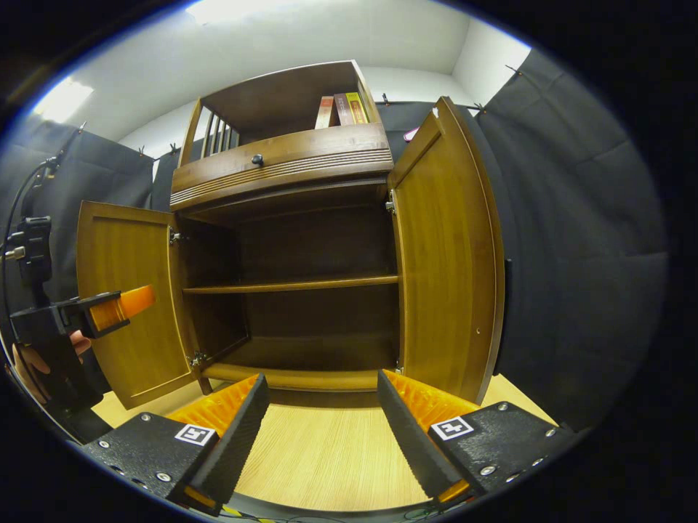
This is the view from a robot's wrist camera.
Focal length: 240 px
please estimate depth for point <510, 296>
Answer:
19.4 cm
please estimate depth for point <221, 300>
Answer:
73.5 cm
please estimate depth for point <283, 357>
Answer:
69.8 cm
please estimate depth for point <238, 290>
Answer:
50.7 cm
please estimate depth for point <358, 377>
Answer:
53.6 cm
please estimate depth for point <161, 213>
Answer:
45.5 cm
